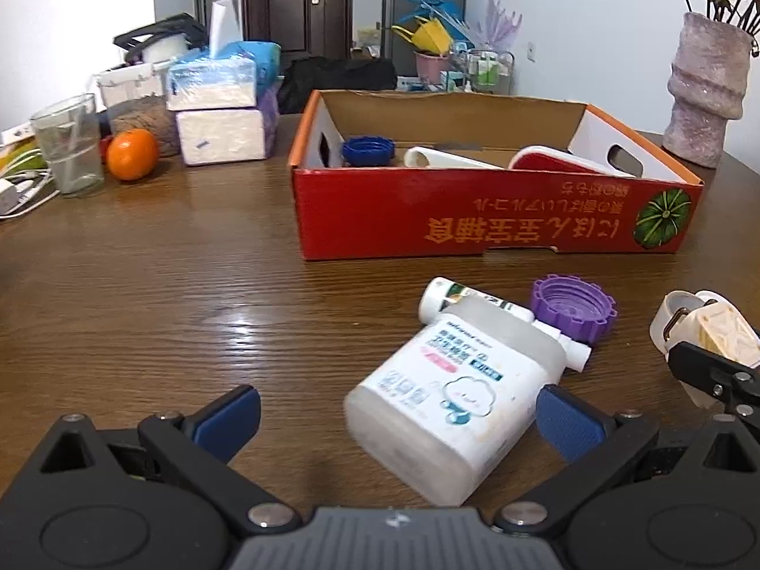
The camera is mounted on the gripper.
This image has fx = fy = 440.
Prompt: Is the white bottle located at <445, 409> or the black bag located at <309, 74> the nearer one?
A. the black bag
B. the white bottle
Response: B

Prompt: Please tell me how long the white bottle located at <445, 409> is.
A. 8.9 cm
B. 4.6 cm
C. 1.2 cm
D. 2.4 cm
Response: A

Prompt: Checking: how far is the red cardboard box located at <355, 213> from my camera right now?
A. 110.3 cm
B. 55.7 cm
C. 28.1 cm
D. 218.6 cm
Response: C

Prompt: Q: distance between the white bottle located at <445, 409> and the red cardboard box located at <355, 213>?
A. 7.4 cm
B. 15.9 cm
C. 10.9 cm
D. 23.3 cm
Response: B

